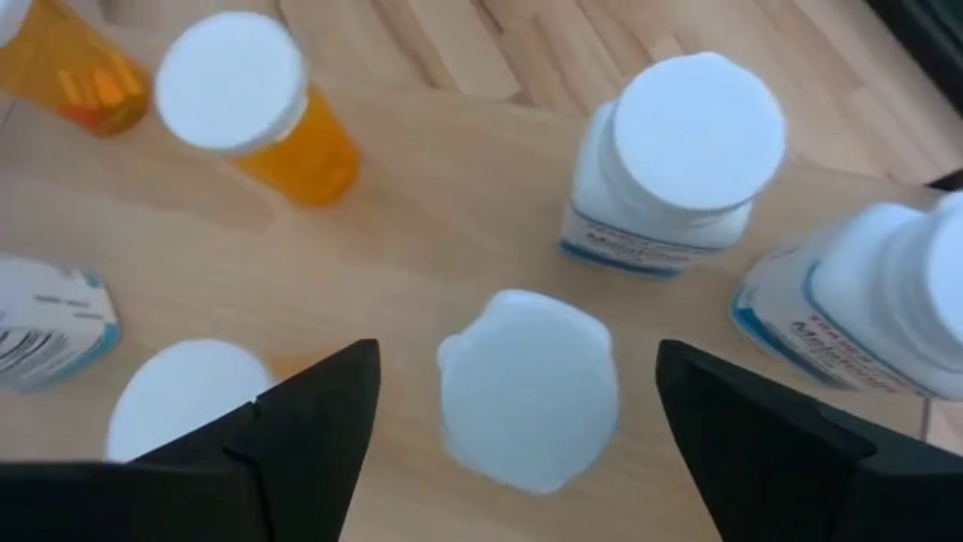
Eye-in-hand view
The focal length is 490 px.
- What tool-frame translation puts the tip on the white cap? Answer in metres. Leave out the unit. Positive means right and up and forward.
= (+0.000, -0.006, -0.004)
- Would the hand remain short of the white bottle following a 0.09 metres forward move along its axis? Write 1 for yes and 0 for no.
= 0
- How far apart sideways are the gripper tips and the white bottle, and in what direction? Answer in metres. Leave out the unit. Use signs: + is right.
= -0.164
